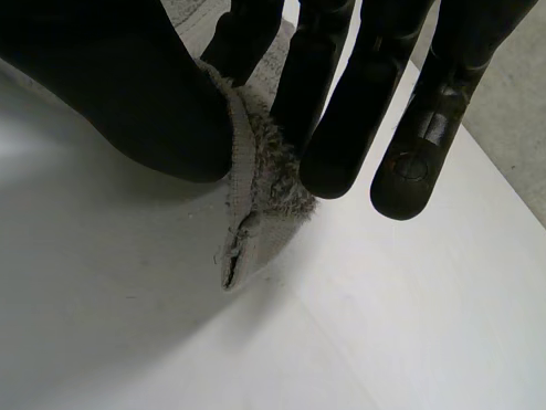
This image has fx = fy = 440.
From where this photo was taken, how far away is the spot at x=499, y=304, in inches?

13.4 inches.

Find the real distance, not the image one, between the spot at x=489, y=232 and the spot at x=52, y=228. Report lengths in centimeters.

40.6 centimeters.

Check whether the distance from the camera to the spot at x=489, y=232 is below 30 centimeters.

No.

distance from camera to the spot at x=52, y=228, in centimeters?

13.3 centimeters.

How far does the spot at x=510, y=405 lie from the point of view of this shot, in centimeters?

26.7 centimeters.

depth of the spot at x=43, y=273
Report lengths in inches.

4.9 inches.

